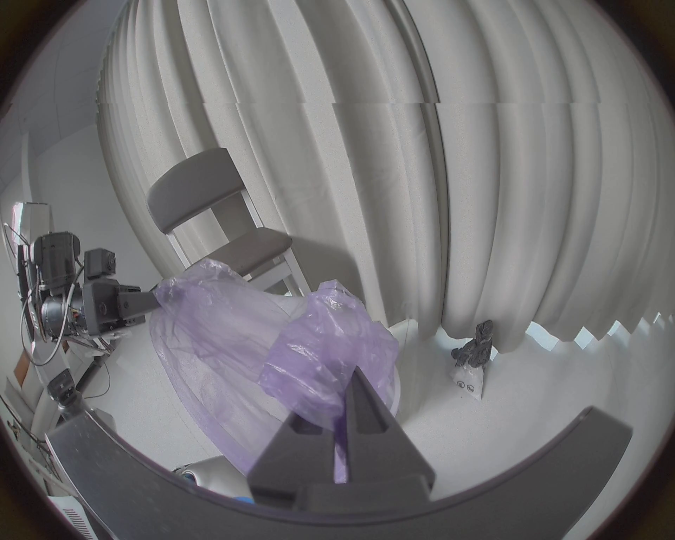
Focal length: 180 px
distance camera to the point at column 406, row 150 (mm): 272
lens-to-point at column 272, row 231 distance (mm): 528
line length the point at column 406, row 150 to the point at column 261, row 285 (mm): 426
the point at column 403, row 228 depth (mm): 439
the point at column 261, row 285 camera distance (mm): 430
